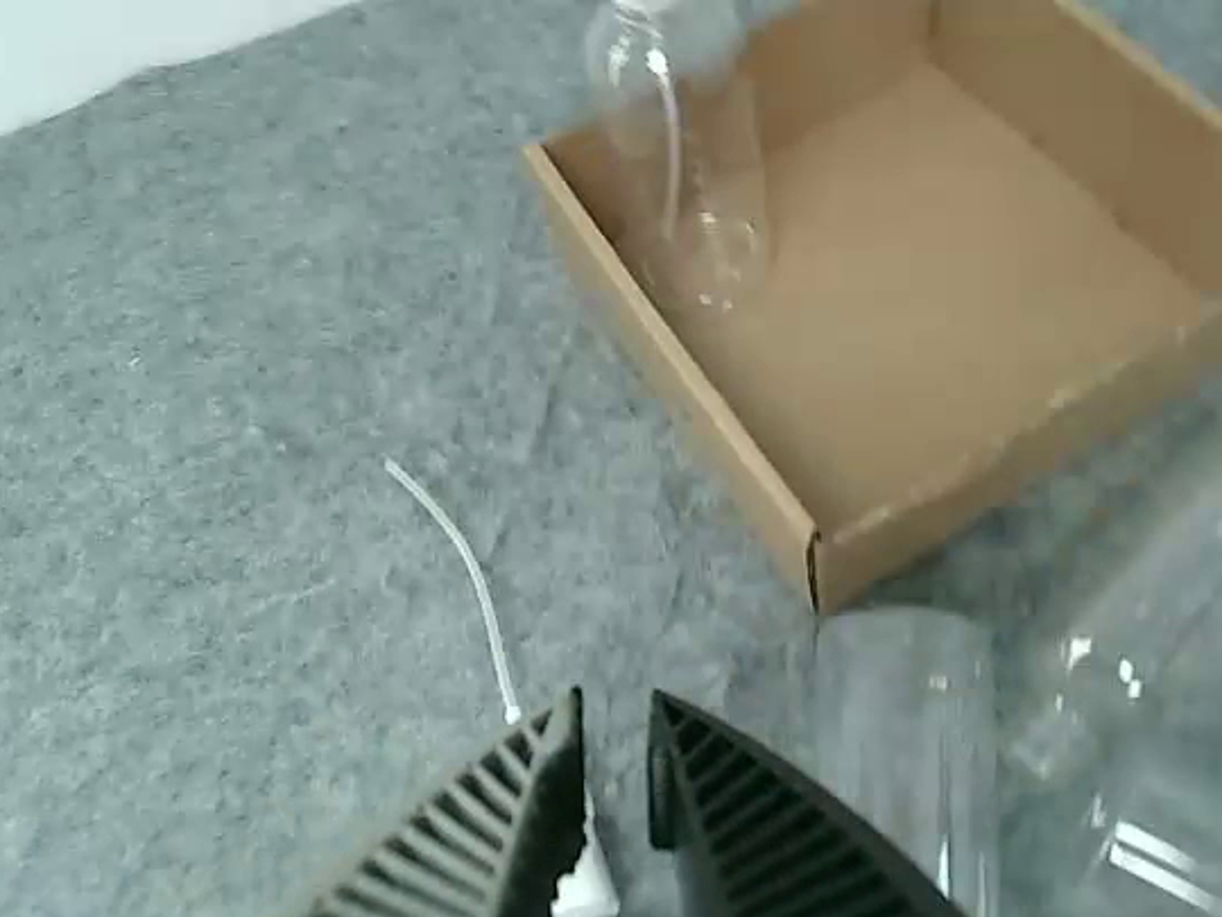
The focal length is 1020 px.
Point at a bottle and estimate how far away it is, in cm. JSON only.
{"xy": [670, 89], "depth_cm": 25.4}
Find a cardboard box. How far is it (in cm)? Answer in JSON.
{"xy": [1033, 238], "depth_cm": 31.6}
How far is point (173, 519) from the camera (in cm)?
32.8
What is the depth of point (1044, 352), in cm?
29.9
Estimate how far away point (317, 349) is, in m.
0.347
